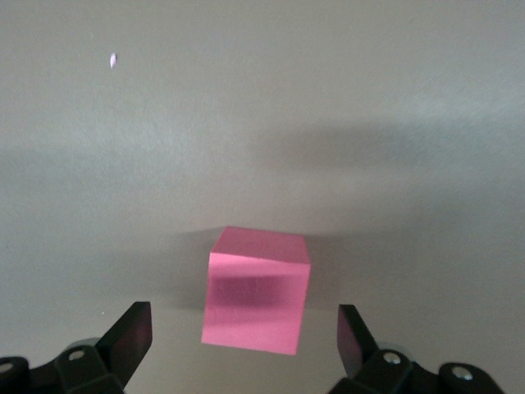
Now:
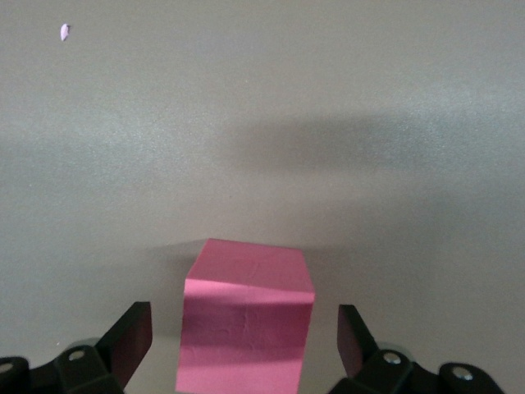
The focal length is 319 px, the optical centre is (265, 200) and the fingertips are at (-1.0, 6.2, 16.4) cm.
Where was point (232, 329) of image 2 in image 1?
[245, 293]
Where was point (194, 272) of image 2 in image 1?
[215, 249]
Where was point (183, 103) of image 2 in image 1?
[206, 114]
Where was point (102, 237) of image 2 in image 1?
[139, 225]
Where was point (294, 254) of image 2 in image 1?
[297, 238]
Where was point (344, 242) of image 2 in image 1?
[340, 229]
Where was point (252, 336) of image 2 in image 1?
[261, 299]
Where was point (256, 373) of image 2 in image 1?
[265, 329]
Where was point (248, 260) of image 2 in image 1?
[258, 242]
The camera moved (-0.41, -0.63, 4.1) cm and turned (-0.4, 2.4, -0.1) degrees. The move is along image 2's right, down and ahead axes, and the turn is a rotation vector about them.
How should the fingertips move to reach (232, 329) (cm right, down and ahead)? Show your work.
Match in image 1: (245, 293)
Lens distortion: small
With the camera's turn undone = (245, 293) rotated by (0.4, -2.4, 0.1) degrees = (231, 291)
Parallax in y = 291 − 329 = -38 px
Pixels from centre = 291 − 200 = 91 px
Depth = (focal length × move down − pixels from centre × move ahead) / parallax = (319 × (-0.63) − 91 × 4.1) / (-38) = (-200.97 − 373.1) / (-38) = -574.07 / (-38) = 15.1 cm
Right of the camera = (x − centre x) × depth / focal length = (232 − 265) × 15.1 / 319 = -1.6 cm
Down from the camera = (y − centre y) × depth / focal length = (329 − 200) × 15.1 / 319 = 6.1 cm
Offset = (right, down, depth) − fingertips = (-1.6, 6.1, 15.1) − (-1.0, 6.2, 16.4) = (-0.6, -0.1, -1.3) cm
If I closed now, would that point be between the fingertips? yes
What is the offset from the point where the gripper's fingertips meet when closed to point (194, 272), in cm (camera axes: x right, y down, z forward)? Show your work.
Match in image 1: (215, 249)
Lens distortion: small
With the camera's turn undone = (215, 249) rotated by (0.4, -2.4, 0.1) degrees = (201, 247)
Parallax in y = 247 − 272 = -25 px
Pixels from centre = 247 − 200 = 47 px
Depth = (focal length × move down − pixels from centre × move ahead) / parallax = (319 × (-0.63) − 47 × 4.1) / (-25) = (-200.97 − 192.7) / (-25) = -393.67 / (-25) = 15.7 cm
Right of the camera = (x − centre x) × depth / focal length = (194 − 265) × 15.7 / 319 = -3.5 cm
Down from the camera = (y − centre y) × depth / focal length = (272 − 200) × 15.7 / 319 = 3.5 cm
Offset = (right, down, depth) − fingertips = (-3.5, 3.5, 15.7) − (-1.0, 6.2, 16.4) = (-2.5, -2.7, -0.7) cm
If I closed now, would that point be between the fingertips? no
